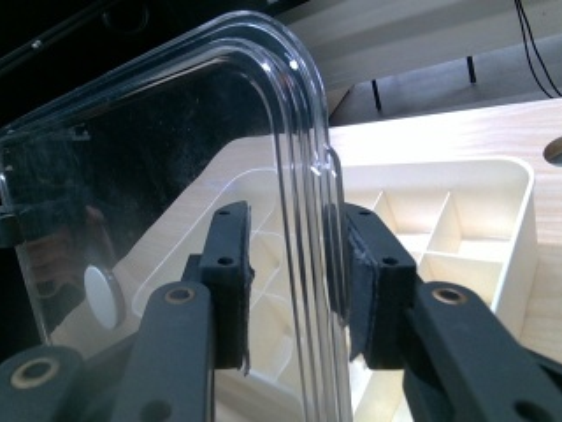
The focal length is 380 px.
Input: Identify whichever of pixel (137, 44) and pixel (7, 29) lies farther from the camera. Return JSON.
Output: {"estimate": "pixel (137, 44)"}
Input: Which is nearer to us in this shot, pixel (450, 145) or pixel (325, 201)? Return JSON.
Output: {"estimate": "pixel (325, 201)"}
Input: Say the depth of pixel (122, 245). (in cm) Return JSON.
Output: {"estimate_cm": 22.4}
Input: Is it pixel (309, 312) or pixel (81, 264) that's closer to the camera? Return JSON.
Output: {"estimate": "pixel (309, 312)"}
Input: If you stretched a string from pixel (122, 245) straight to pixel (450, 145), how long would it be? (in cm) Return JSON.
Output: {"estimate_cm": 35.7}
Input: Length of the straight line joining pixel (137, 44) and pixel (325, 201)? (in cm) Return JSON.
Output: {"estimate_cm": 154.2}
